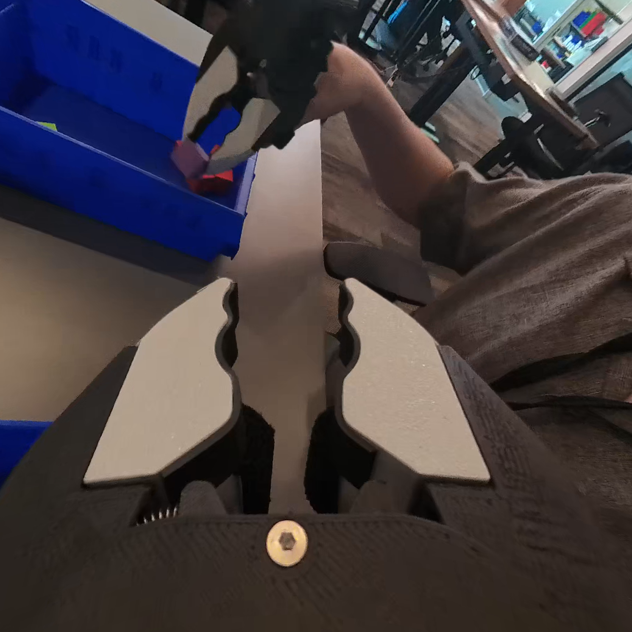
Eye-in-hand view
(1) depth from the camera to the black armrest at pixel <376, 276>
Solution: Around 59.0 centimeters
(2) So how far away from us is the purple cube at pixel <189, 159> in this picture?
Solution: Around 31.2 centimeters
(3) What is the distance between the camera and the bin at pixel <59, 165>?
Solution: Around 28.3 centimeters
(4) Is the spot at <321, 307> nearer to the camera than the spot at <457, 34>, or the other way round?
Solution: The spot at <321, 307>
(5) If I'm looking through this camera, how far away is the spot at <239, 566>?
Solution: Around 4.7 centimeters
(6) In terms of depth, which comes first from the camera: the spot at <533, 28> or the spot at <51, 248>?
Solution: The spot at <51, 248>
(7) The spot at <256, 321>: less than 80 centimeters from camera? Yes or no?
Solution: Yes
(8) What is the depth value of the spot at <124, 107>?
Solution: Around 42.3 centimeters
